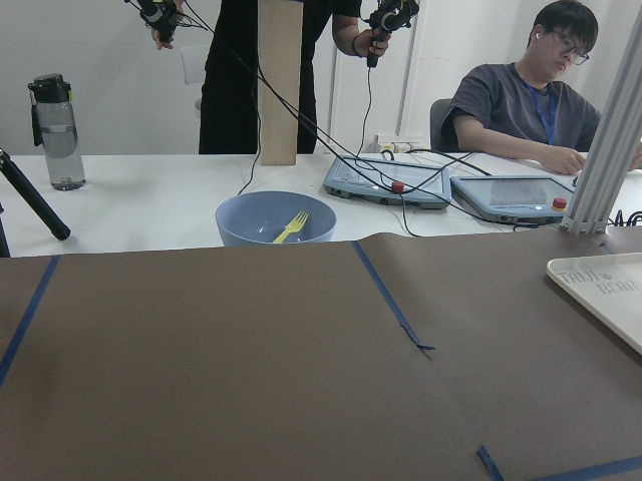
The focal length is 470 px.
Q1. Which is nearer in depth, the surface at column 471, row 424 or the surface at column 455, row 55? Answer in a sentence.
A1. That would be the surface at column 471, row 424.

Q2. Is the camera closer to the surface at column 411, row 291 than to the surface at column 524, row 124? (yes/no)
A2. yes

Q3. Tell me the distance from the viewpoint to the surface at column 12, row 58. No need to be exact. Answer in a sentence.
A3. That's 2026 millimetres.

